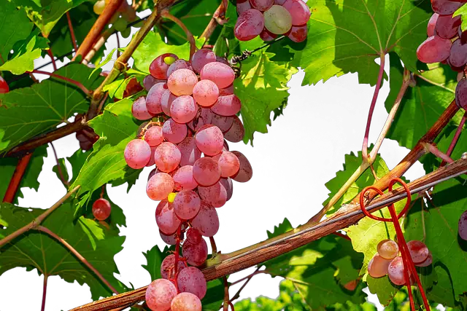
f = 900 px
> Is the grape located at (433, 49) small enough across to fit a 3.3 cm opening? Return a boolean.
True
> Can you estimate how wide the bunch of grapes located at (395, 261) actually is (centimeters)?
4.2 cm.
> Actual length of the grape located at (433, 49), please. Report lengths in centimeters.
2.4 cm.
> What's the end-to-end length of the single grape located at (218, 74) (centimeters)?
2.1 cm.
> Measure the single grape located at (218, 74) to the bunch of grapes located at (395, 261), straight line. Report lengths in centimeters.
16.8 cm.
